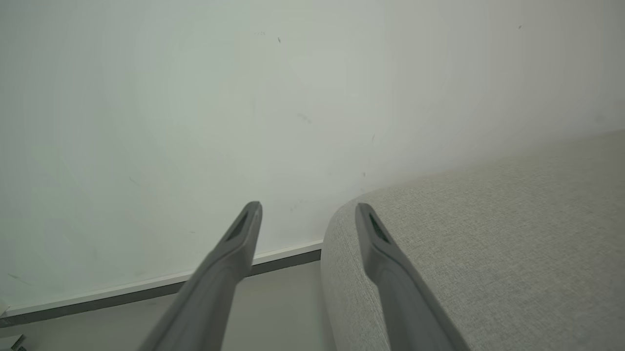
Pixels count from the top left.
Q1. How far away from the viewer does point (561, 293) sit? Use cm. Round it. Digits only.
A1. 17

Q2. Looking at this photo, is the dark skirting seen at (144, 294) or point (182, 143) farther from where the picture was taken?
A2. dark skirting seen at (144, 294)

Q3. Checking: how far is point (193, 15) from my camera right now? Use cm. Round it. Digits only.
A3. 43

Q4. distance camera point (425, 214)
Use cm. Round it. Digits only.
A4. 29

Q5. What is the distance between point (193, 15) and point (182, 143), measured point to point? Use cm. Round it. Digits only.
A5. 25

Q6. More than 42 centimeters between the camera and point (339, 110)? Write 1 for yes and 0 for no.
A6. 1

